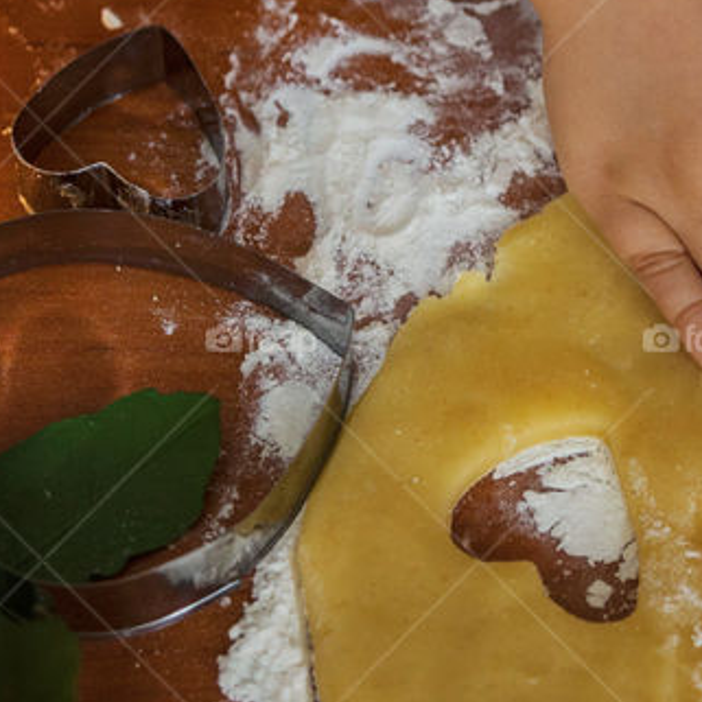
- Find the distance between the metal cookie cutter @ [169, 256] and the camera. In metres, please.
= 0.53
